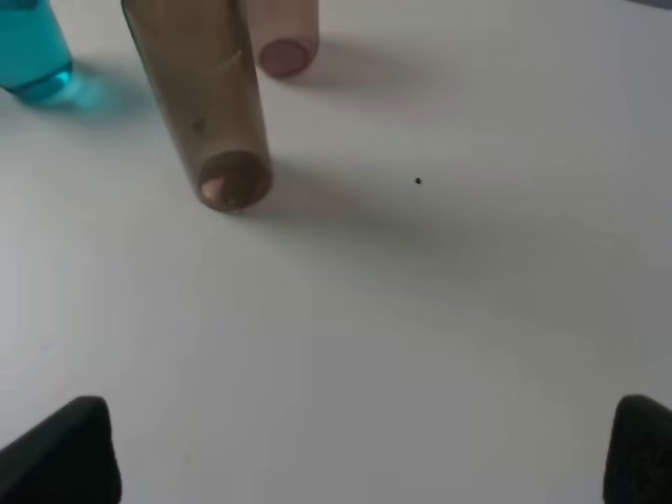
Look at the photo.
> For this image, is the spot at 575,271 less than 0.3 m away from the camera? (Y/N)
N
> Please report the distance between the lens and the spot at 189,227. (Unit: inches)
19.1
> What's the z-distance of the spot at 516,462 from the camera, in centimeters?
40.4
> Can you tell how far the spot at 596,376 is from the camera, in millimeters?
436
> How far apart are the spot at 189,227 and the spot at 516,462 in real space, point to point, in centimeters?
28.2
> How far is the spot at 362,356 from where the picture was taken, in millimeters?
437
